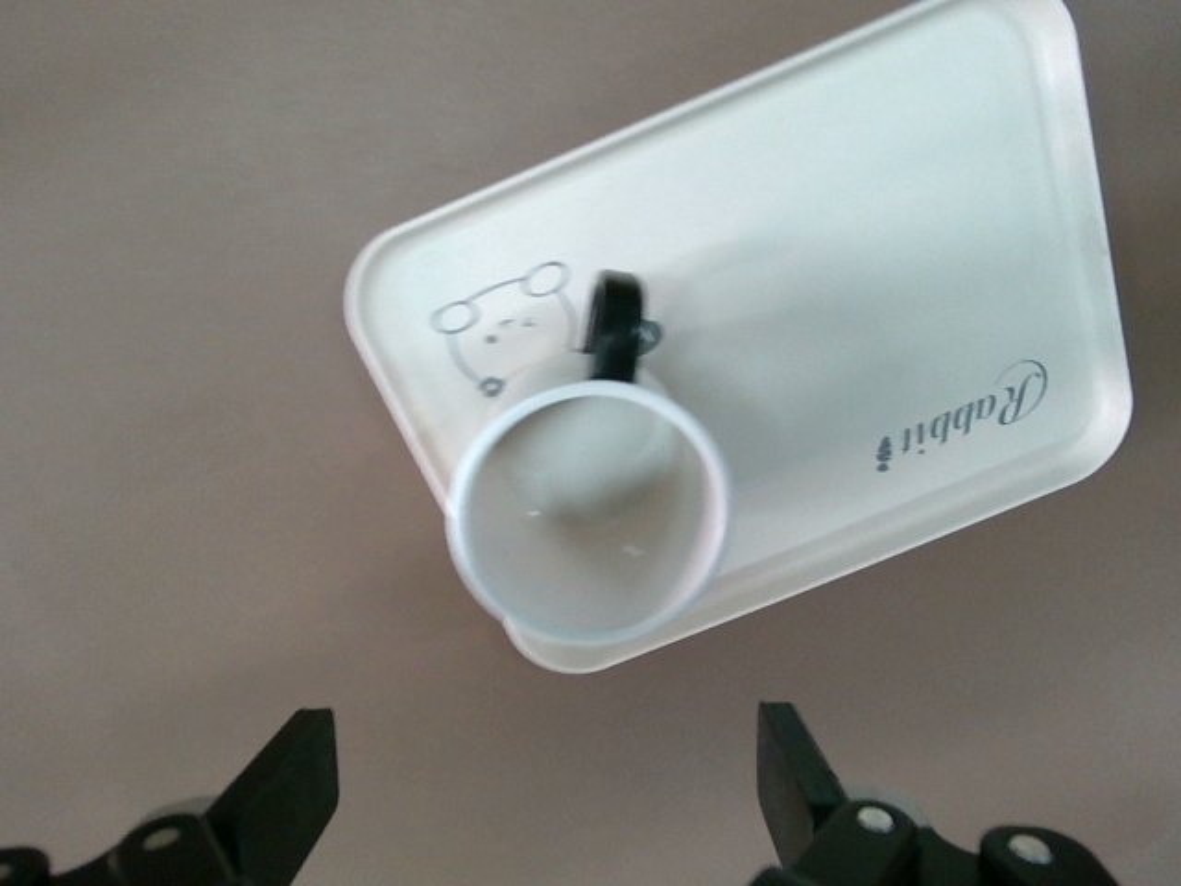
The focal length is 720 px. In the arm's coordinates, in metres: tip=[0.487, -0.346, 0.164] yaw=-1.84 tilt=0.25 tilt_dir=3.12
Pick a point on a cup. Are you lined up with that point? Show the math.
Cup: at (587, 499)
Where the gripper would land: (549, 472)
Gap right in the image ~ 0.017 m
Gap up in the image ~ -0.013 m
Image right, in the arm's axes = (cos(yaw), sin(yaw)) = (cos(-1.84), sin(-1.84)) = (-0.266, -0.964)
Image up, in the arm's axes = (-sin(yaw), cos(yaw)) = (0.964, -0.266)
Move = gap right * image right + gap up * image up = 0.017 * (-0.266, -0.964) + (-0.013) * (0.964, -0.266) = (-0.017, -0.013) m
Goal = tip + move = (0.487, -0.346) + (-0.017, -0.013) = (0.470, -0.359) m
Length of the move = sqrt((-0.017)**2 + (-0.013)**2) = 0.021 m
Lined up (within 0.02 m)? 0.021 >= 0.02, so no
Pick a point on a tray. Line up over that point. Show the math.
Tray: at (862, 235)
Where the gripper would land: (549, 472)
Gap right in the image ~ 0.136 m
Gap up in the image ~ 0.100 m
Image right, in the arm's axes = (cos(yaw), sin(yaw)) = (cos(-1.84), sin(-1.84)) = (-0.266, -0.964)
Image up, in the arm's axes = (-sin(yaw), cos(yaw)) = (0.964, -0.266)
Move = gap right * image right + gap up * image up = 0.136 * (-0.266, -0.964) + 0.100 * (0.964, -0.266) = (0.060, -0.158) m
Goal = tip + move = (0.487, -0.346) + (0.060, -0.158) = (0.547, -0.504) m
Length of the move = sqrt(0.060**2 + (-0.158)**2) = 0.169 m
Lined up before the move (within 0.02 m)? 0.169 >= 0.02, so no
